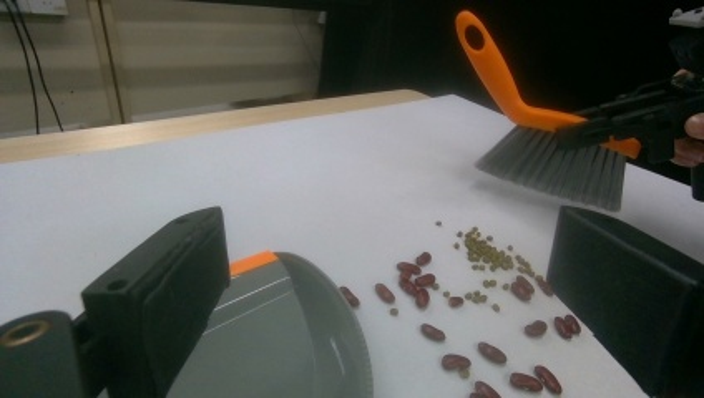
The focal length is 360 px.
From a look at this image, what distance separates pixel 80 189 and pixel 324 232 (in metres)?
0.192

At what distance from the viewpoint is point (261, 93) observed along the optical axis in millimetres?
1663

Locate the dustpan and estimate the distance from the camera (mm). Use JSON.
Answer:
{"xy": [283, 340], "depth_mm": 194}

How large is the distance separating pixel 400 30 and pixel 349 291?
1.376 meters

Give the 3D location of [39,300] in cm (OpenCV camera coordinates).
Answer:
(-16.9, 5.6, 19.3)

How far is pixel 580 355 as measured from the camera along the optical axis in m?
0.220

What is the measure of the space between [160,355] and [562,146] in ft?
1.171

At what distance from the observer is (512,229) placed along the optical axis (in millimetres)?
328

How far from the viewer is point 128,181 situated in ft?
0.969

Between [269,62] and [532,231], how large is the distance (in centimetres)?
152.7

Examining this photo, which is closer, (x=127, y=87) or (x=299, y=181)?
(x=299, y=181)

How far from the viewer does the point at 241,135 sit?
1.316 ft

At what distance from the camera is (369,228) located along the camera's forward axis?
295 mm

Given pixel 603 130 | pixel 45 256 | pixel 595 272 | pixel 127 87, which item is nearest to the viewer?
pixel 595 272

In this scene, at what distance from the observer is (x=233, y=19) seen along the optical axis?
1415mm

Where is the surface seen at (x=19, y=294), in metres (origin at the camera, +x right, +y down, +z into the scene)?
(-0.180, 0.052, 0.194)

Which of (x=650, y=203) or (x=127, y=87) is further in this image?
(x=127, y=87)

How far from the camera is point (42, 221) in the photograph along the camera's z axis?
24.2 cm
